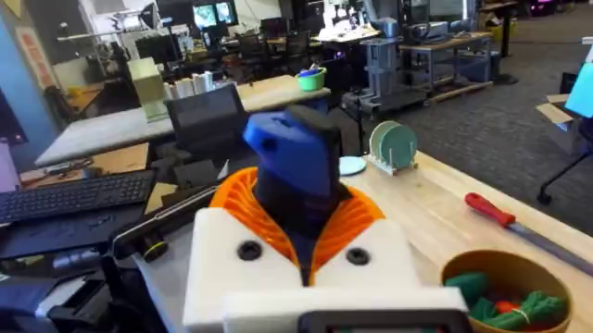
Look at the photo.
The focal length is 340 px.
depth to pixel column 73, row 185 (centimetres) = 103.1
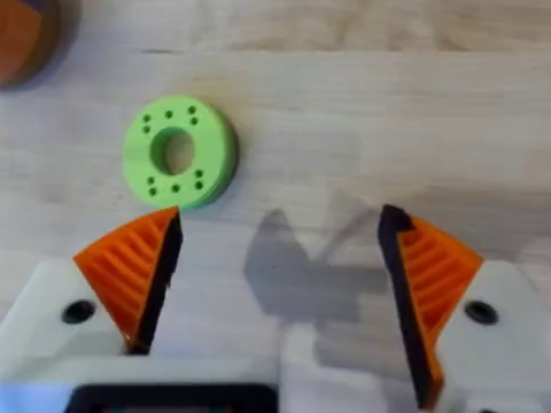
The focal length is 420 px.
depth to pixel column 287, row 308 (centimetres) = 30.5
